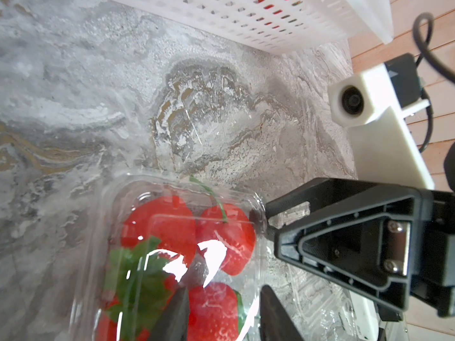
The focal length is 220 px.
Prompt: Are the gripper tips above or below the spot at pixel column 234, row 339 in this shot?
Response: above

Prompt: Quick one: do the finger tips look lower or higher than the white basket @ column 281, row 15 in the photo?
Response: lower

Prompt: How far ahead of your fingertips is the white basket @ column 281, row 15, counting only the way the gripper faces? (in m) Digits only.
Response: 0.117

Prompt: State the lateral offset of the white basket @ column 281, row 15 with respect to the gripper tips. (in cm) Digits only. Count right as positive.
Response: 4.0

